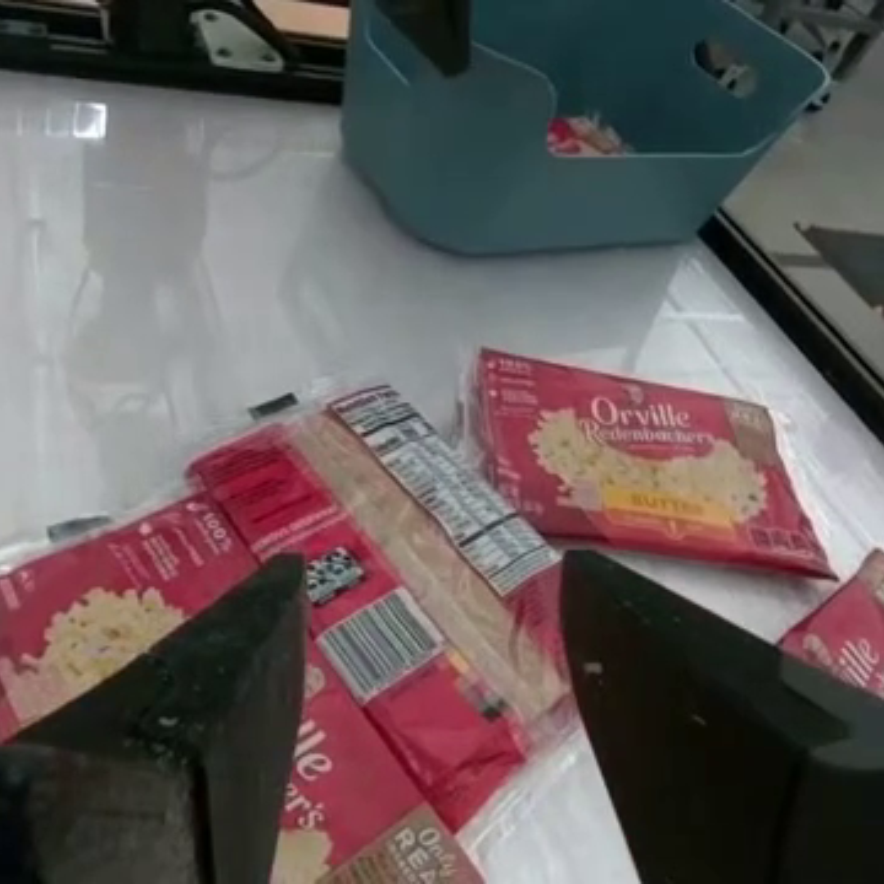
What is the longest dimension of the picture-side bag at pixel (644, 467) (centimeters)? Use a full sentence. Lengthwise, the picture-side bag at pixel (644, 467) comes in at around 15.8 centimeters.
How far away from the viewer does the central bags at pixel (423, 664) sit (centimeters)? Use a full sentence. Relative to the camera, the central bags at pixel (423, 664) sits at a depth of 26.6 centimeters.
Need depth of the picture-side bag at pixel (644, 467) from the camera. In centimeters, please. Use a full sentence. The range from the camera to the picture-side bag at pixel (644, 467) is 35.6 centimeters.
Report the point-to-point distance between the central bags at pixel (423, 664) and the picture-side bag at pixel (644, 467). In centimeters, please. Use a full sentence. As the crow flies, the central bags at pixel (423, 664) to the picture-side bag at pixel (644, 467) is 15.3 centimeters.
